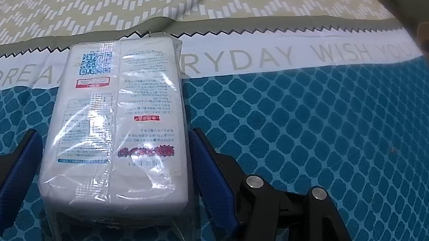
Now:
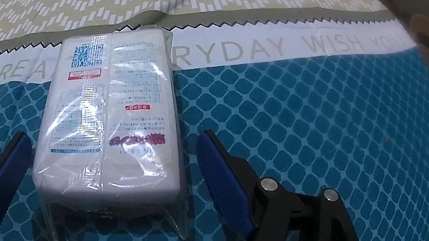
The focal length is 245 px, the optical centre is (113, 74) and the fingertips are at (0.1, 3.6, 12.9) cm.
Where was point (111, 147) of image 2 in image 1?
[119, 158]
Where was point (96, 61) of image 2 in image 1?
[105, 68]
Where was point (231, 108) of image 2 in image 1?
[239, 118]
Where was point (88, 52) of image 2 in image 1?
[96, 59]
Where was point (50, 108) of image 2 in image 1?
[57, 116]
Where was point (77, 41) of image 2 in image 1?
[85, 48]
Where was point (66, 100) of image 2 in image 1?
[74, 109]
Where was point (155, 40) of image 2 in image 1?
[165, 48]
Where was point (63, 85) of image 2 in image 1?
[71, 93]
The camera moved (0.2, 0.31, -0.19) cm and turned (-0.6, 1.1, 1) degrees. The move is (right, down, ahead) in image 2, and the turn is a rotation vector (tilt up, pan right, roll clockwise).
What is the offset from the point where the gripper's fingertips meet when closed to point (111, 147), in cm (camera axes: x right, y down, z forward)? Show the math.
Same point in image 1: (119, 158)
Lens distortion: small
With the camera's turn undone = (119, 158) rotated by (0.6, -1.1, -1) degrees = (116, 155)
Shift in y = 155 - 147 = 8 px, too small to triangulate
Estimated depth ≈ 9.3 cm
Right of the camera = (x - centre x) · depth / focal length = (111 - 113) · 9.3 / 245 = -0.1 cm
Down from the camera = (y - centre y) · depth / focal length = (147 - 74) · 9.3 / 245 = 2.8 cm
Offset = (right, down, depth) - fingertips = (-0.1, 2.8, 9.3) - (0.1, 3.6, 12.9) = (-0.2, -0.8, -3.6) cm
Is that point where the fingertips would close? maybe
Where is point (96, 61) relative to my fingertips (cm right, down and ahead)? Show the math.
Same point in image 1: (105, 68)
Lens distortion: small
With the camera's turn undone = (105, 68) rotated by (0.6, -1.1, -1) degrees = (100, 66)
Shift in y = 66 - 61 = 5 px, too small to triangulate
Estimated depth ≈ 12.4 cm
Right of the camera = (x - centre x) · depth / focal length = (96 - 113) · 12.4 / 245 = -0.9 cm
Down from the camera = (y - centre y) · depth / focal length = (61 - 74) · 12.4 / 245 = -0.7 cm
Offset = (right, down, depth) - fingertips = (-0.9, -0.7, 12.4) - (0.1, 3.6, 12.9) = (-1.0, -4.3, -0.5) cm
Is that point where the fingertips would close? no
